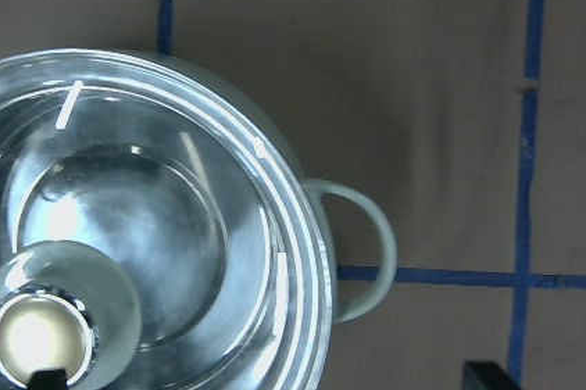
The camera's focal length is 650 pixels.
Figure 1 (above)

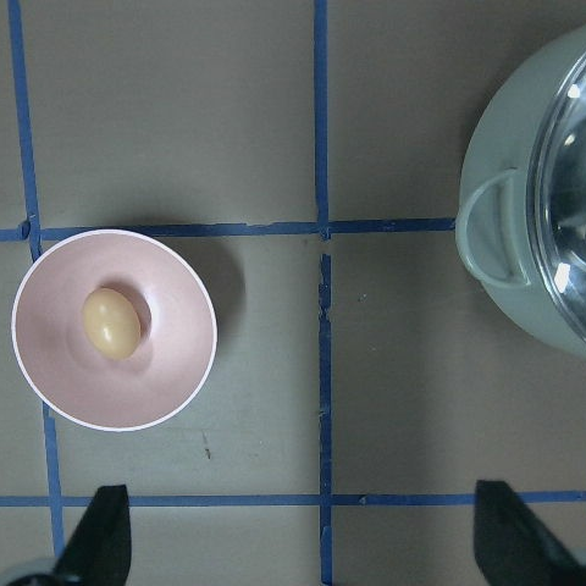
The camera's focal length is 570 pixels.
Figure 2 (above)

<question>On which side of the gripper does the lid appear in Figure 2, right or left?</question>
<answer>Right</answer>
